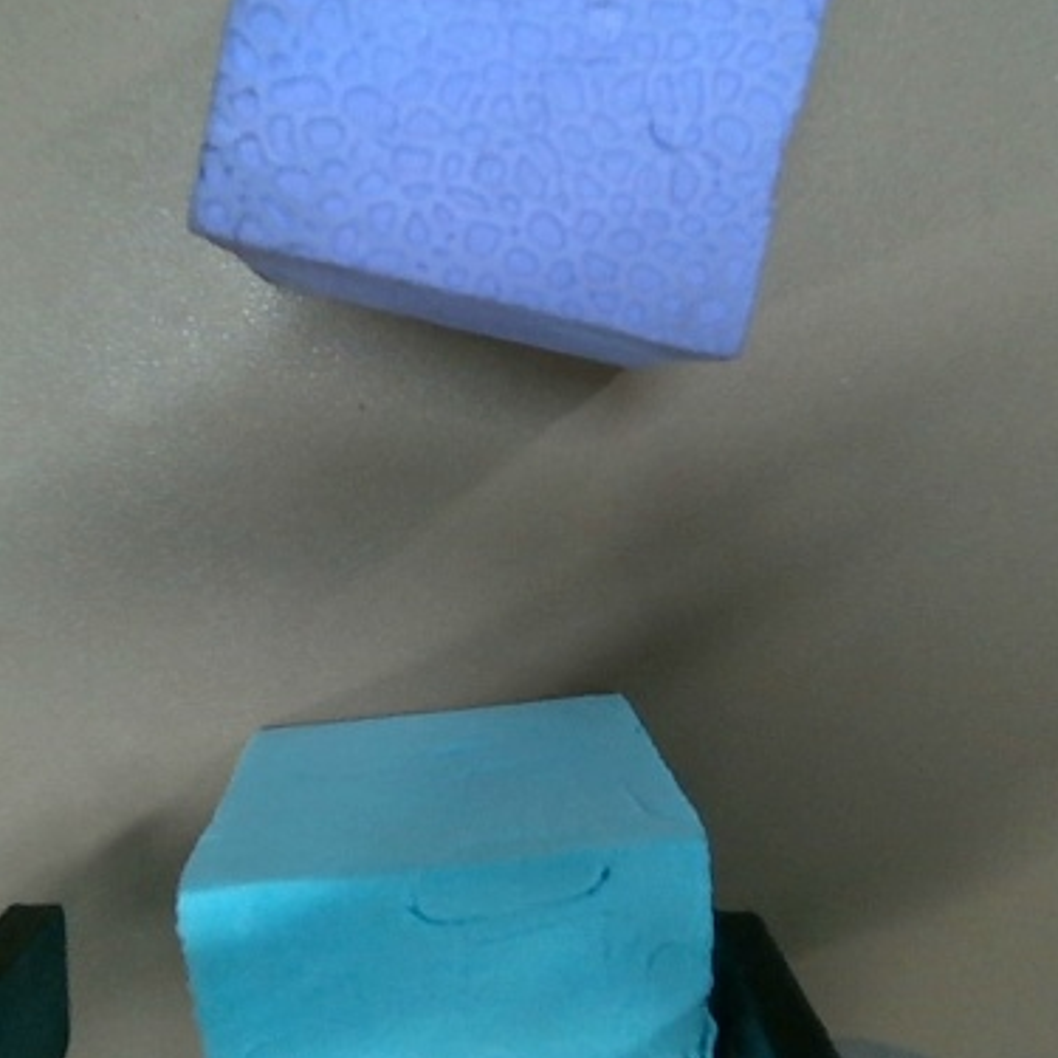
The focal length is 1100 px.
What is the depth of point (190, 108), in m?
0.165
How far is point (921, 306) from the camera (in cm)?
17.3
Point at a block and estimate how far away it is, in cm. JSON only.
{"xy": [444, 912], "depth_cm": 12.2}
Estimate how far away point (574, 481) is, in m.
0.175
